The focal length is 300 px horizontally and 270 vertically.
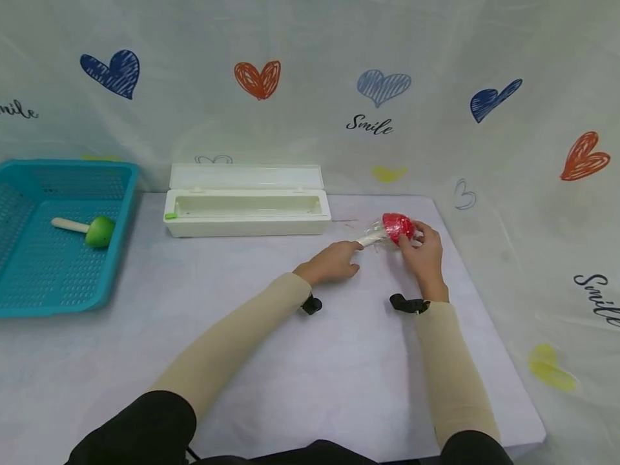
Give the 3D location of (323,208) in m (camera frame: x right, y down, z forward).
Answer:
(0.030, -0.060, 0.669)

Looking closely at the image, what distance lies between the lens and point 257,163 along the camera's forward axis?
0.68 metres

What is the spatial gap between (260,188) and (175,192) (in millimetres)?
181

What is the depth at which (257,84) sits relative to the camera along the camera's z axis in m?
0.47

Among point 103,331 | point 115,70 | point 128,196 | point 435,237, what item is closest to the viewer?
point 115,70

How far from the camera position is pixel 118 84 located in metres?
0.44

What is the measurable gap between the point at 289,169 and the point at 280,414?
531 millimetres

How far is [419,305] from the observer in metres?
0.57

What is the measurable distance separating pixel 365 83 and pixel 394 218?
1.059 ft

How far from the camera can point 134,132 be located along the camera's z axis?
1.853ft

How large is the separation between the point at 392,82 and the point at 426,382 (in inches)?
20.99

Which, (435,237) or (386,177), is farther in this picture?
(386,177)

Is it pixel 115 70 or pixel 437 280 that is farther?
pixel 437 280

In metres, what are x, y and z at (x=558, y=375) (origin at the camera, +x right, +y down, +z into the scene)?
(0.417, 0.268, 0.535)

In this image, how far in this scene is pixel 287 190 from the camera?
679mm

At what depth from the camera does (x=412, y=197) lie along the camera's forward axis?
2.882 ft

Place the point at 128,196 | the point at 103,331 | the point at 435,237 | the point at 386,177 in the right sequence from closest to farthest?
the point at 103,331, the point at 128,196, the point at 435,237, the point at 386,177

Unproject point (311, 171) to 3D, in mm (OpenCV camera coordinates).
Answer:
(3, -157, 700)

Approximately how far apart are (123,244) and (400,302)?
0.58 m

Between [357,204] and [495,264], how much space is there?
34.8cm

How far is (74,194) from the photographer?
633 millimetres

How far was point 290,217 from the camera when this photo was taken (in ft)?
2.18

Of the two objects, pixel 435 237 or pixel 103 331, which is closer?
pixel 103 331
